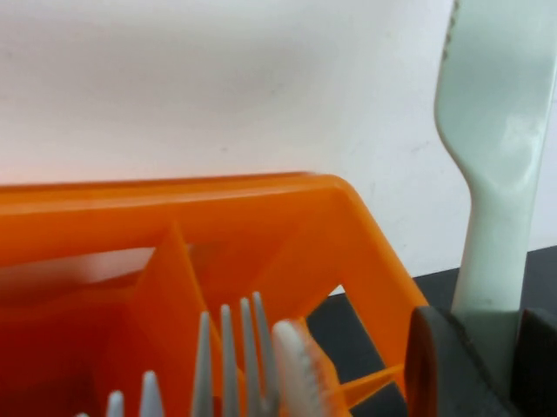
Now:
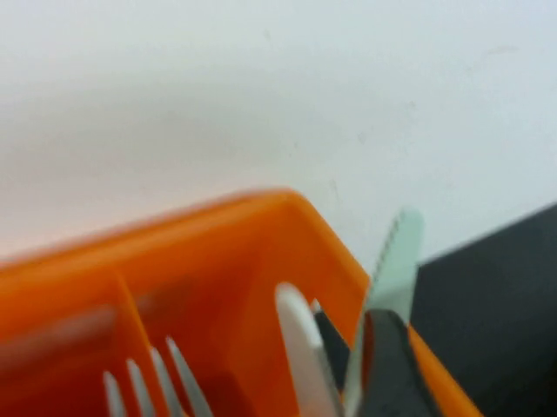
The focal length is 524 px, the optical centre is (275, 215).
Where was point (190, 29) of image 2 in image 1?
out of view
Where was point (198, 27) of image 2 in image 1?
out of view
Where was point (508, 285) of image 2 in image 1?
hidden
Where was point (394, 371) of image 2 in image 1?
on the gripper
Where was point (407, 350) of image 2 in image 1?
on the gripper
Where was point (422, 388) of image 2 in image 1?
on the gripper
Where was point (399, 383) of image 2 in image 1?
on the gripper
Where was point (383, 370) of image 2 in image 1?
on the gripper
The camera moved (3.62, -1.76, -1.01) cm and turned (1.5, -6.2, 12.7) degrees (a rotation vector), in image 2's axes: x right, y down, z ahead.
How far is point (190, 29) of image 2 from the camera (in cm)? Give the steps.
In image 1: out of view, so can't triangulate
Estimated depth ≈ 22.0 cm
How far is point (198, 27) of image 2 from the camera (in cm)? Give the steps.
In image 1: out of view, so can't triangulate
Estimated depth ≈ 22.2 cm
